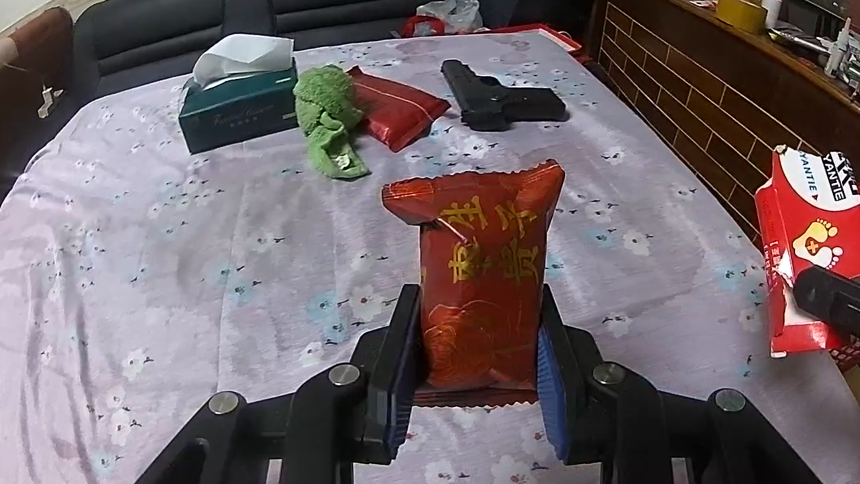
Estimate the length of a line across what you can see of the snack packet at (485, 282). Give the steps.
True size ≈ 5.6 cm
Endpoints: (471, 172), (499, 389)
Apparent size = √((499 − 471)² + (389 − 172)²) = 219 px
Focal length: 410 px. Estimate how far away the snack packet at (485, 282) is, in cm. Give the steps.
Distance = focal length × true size / apparent size = 410 × 5.6 / 219 = 10.5 cm
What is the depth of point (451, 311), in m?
0.094
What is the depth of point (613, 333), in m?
0.241
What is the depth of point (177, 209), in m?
0.306
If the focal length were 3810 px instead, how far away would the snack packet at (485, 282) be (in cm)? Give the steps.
Distance = focal length × true size / apparent size = 3810 × 5.6 / 219 = 97.4 cm
